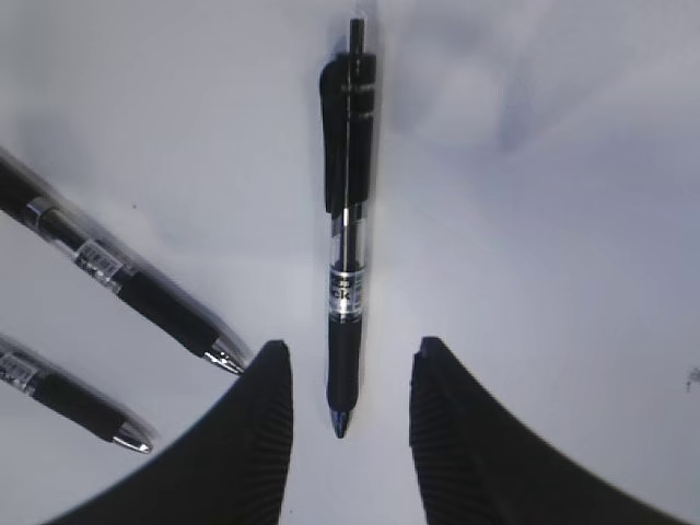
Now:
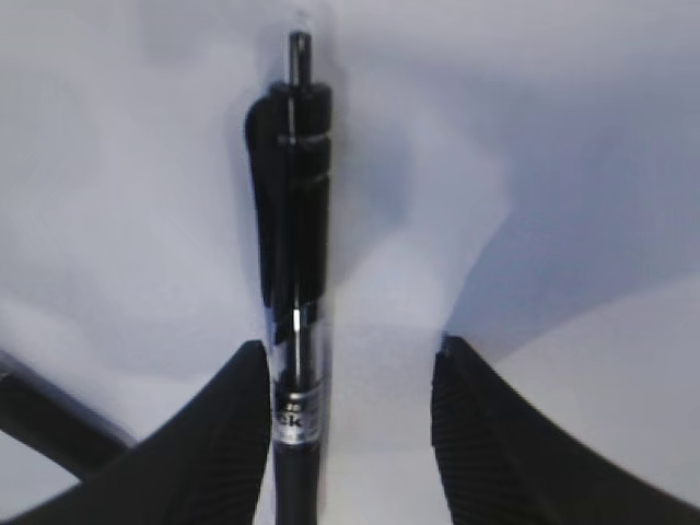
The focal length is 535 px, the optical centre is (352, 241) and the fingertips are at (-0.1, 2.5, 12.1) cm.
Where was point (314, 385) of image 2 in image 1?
[358, 269]
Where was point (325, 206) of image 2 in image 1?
[369, 136]
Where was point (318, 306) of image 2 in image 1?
[363, 207]
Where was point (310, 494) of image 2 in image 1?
[354, 360]
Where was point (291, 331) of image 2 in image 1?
[342, 227]
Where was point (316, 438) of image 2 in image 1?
[360, 311]
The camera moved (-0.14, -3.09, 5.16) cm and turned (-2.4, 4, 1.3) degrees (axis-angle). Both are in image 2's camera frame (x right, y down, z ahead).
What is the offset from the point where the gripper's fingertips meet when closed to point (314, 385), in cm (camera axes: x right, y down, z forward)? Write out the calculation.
Same point in image 1: (358, 269)
Lens distortion: small
Without the rotation = (358, 269) rotated by (2.4, -4, -1.3) degrees = (321, 247)
Disparity in y = 247 - 385 = -138 px
Pixels from centre = 247 - 241 = 6 px
Depth = (focal length · move down - pixels from centre · move ahead) / disparity = (535 · (-3.09) - 6 · 5.16) / (-138) = (-1653.15 - 30.96) / (-138) = -1684.11 / (-138) = 12.2 cm
Right of the camera = (x - centre x) · depth / focal length = (314 - 352) · 12.2 / 535 = -0.9 cm
Down from the camera = (y - centre y) · depth / focal length = (385 - 241) · 12.2 / 535 = 3.3 cm
Offset = (right, down, depth) - fingertips = (-0.9, 3.3, 12.2) - (-0.1, 2.5, 12.1) = (-0.8, 0.8, 0.1) cm
Would closing now pinch that exact spot? yes
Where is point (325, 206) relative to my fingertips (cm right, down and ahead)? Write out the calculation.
Same point in image 1: (369, 136)
Lens distortion: small
Without the rotation = (369, 136) rotated by (2.4, -4, -1.3) degrees = (329, 113)
Disparity in y = 113 - 206 = -93 px
Pixels from centre = 113 - 241 = -128 px
Depth = (focal length · move down - pixels from centre · move ahead) / disparity = (535 · (-3.09) - (-128) · 5.16) / (-93) = (-1653.15 - (-660.48)) / (-93) = -992.67 / (-93) = 10.7 cm
Right of the camera = (x - centre x) · depth / focal length = (325 - 352) · 10.7 / 535 = -0.5 cm
Down from the camera = (y - centre y) · depth / focal length = (206 - 241) · 10.7 / 535 = -0.7 cm
Offset = (right, down, depth) - fingertips = (-0.5, -0.7, 10.7) - (-0.1, 2.5, 12.1) = (-0.4, -3.2, -1.4) cm
Would closing now pinch that exact spot? no
